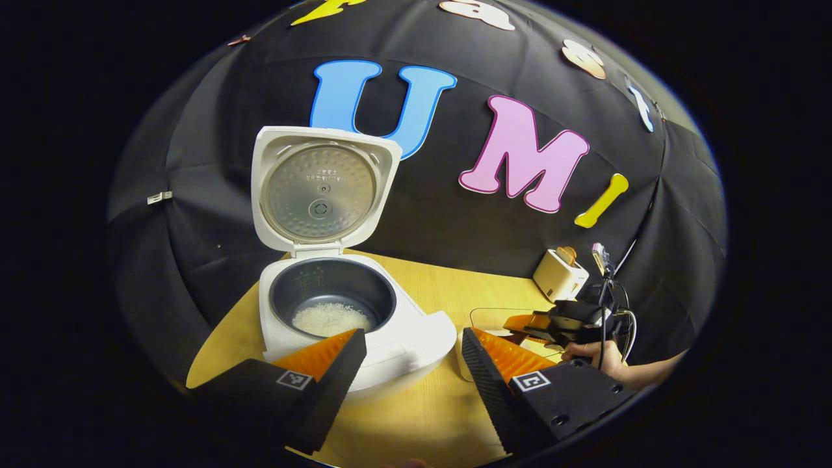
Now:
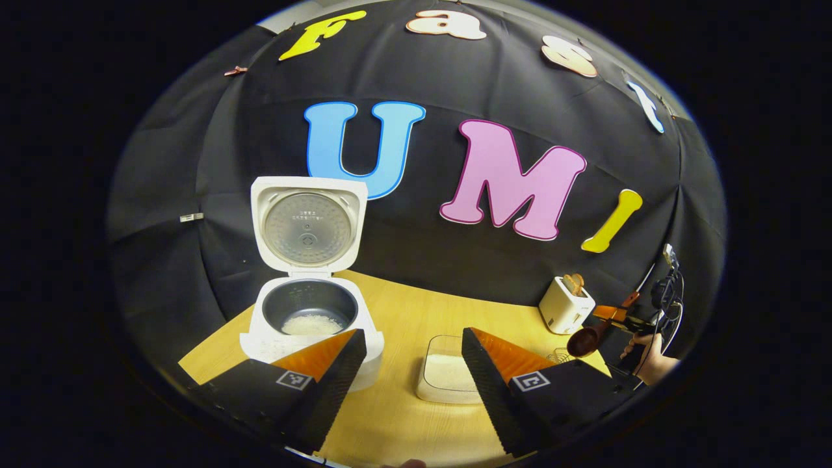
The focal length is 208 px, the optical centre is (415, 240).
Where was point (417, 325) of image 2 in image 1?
[433, 301]
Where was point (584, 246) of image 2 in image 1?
[577, 220]
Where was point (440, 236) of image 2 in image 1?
[453, 206]
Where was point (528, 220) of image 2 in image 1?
[537, 192]
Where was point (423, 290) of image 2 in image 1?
[426, 265]
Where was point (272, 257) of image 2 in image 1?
[271, 232]
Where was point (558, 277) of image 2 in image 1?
[550, 249]
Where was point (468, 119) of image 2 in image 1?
[497, 95]
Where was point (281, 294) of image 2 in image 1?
[288, 280]
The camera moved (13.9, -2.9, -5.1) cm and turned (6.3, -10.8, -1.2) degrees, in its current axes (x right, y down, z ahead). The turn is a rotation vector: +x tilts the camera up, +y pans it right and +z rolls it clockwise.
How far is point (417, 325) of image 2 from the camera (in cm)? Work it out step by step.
Match in image 1: (433, 301)
Lens distortion: too large to triangulate
Depth by eye ~ 56.6 cm
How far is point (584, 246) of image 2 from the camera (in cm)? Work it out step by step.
Match in image 1: (577, 220)
Lens distortion: too large to triangulate
Depth by eye ~ 52.1 cm
